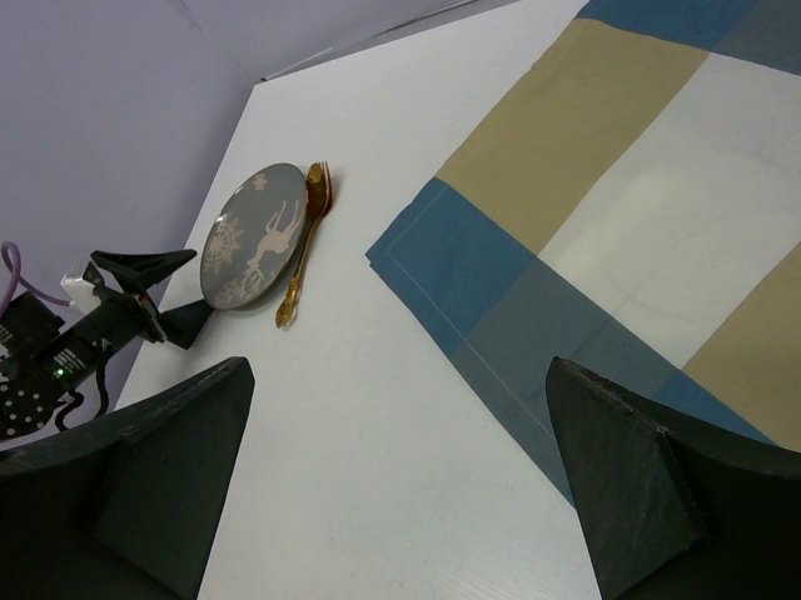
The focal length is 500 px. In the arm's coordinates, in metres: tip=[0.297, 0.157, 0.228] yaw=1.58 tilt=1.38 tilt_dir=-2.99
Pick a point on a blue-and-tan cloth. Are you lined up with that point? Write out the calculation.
Blue-and-tan cloth: pixel (610, 228)
Spot straight below the gripper: (607, 464)
Gap right in the picture ≈ 0.035 m
Gap up in the picture ≈ 0.165 m
Picture right, in the arm's axes = (cos(yaw), sin(yaw)) = (cos(1.58), sin(1.58)) = (-0.009, 1.000)
Picture up, in the arm's axes = (-sin(yaw), cos(yaw)) = (-1.000, -0.009)
Move = gap right * picture right + gap up * picture up = 0.035 * (-0.009, 1.000) + 0.165 * (-1.000, -0.009) = (-0.165, 0.034) m
Goal = tip + move = (0.297, 0.157) + (-0.165, 0.034) = (0.132, 0.191) m
Distance to move = sqrt((-0.165)^2 + 0.034^2) = 0.168 m
Lined up (within 0.02 m)? 0.168 >= 0.02, so no
